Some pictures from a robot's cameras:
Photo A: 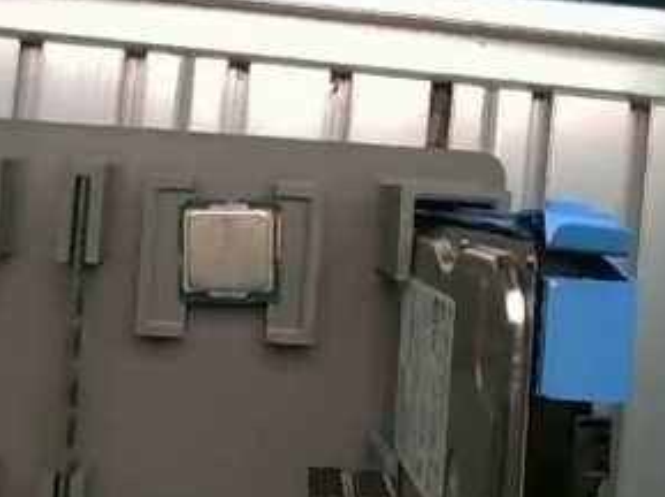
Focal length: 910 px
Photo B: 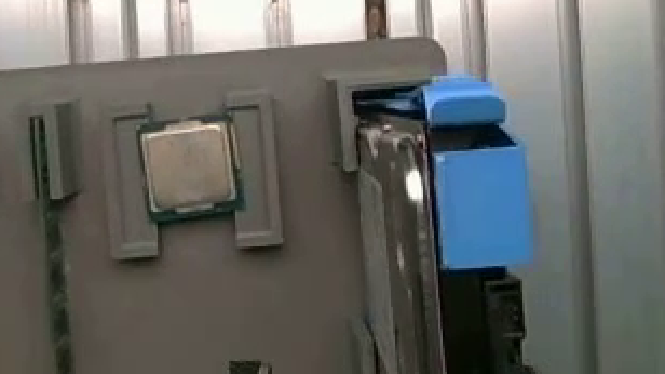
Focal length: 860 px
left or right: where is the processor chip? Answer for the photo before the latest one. Left
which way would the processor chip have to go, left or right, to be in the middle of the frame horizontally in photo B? Right
